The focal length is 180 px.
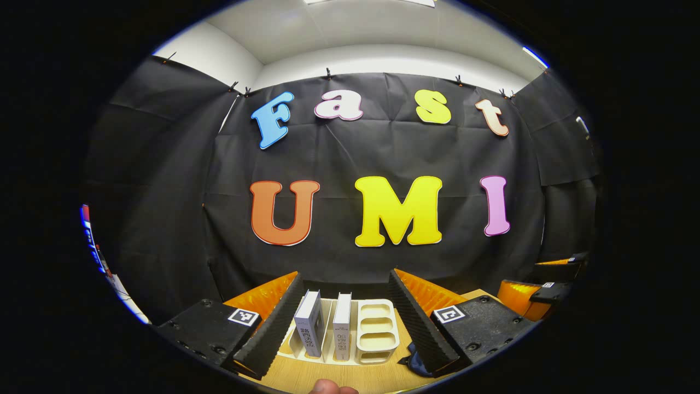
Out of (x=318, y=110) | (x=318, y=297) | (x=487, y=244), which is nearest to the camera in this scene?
(x=318, y=297)

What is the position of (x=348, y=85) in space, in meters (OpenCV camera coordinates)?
(-0.003, -0.651, 0.697)

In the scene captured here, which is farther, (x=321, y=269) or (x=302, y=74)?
(x=302, y=74)

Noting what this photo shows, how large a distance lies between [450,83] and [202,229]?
151.4 cm

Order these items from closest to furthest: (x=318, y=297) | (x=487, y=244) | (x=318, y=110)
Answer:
(x=318, y=297)
(x=487, y=244)
(x=318, y=110)

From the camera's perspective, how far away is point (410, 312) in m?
0.081

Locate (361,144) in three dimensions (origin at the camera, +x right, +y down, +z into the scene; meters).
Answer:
(0.046, -0.234, 0.626)

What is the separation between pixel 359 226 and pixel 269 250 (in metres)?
0.348

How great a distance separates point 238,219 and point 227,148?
1.235 ft

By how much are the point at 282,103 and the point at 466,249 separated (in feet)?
3.569

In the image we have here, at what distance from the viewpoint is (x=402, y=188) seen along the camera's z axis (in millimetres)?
595

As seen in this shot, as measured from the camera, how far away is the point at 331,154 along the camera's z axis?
0.629 m

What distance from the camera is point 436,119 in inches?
24.42

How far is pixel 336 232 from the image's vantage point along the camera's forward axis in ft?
1.919

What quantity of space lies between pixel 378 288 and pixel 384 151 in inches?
22.89

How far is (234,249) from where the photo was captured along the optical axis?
560mm

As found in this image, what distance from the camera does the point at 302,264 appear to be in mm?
570

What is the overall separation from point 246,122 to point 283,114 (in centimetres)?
20.1

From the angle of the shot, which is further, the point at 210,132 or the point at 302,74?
the point at 302,74

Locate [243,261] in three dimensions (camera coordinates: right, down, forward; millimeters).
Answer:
(-428, 285, 560)

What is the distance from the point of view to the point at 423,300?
0.278 ft

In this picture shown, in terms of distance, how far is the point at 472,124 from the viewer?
59.4cm
